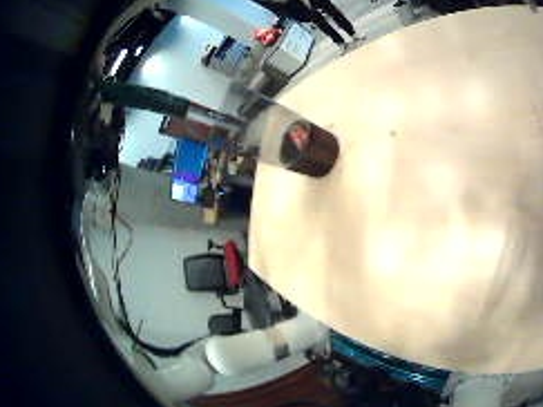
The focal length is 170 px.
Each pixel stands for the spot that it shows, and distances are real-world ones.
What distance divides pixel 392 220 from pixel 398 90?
0.852ft

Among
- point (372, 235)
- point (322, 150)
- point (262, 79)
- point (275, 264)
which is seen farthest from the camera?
point (262, 79)

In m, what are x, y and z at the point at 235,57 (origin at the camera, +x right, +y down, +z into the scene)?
(-1.289, -3.197, 3.372)

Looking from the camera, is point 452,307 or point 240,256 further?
point 240,256

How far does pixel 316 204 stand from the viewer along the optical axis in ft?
1.309

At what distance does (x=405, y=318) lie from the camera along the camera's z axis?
0.184 meters

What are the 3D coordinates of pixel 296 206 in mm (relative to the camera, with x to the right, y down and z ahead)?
(66, 9, 476)

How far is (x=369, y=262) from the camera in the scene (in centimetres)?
25.5

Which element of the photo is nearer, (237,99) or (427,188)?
(427,188)

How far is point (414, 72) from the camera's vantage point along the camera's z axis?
17.8 centimetres

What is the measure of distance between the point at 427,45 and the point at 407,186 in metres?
0.324

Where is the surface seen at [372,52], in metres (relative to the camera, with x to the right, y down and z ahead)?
(0.206, -0.403, 0.281)

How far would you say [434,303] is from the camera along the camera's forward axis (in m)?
0.145

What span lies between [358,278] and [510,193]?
0.290m

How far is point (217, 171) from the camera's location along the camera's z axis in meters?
1.393

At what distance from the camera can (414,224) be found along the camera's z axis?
0.184m

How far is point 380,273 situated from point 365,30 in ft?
8.062

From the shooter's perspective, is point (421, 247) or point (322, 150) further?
point (322, 150)

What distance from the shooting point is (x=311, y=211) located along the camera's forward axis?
413mm

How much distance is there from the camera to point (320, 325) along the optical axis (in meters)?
0.421

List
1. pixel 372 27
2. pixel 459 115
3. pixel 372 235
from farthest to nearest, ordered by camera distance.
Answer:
pixel 372 27 → pixel 372 235 → pixel 459 115

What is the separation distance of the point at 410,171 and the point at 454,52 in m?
0.268

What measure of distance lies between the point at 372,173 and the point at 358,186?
39 millimetres
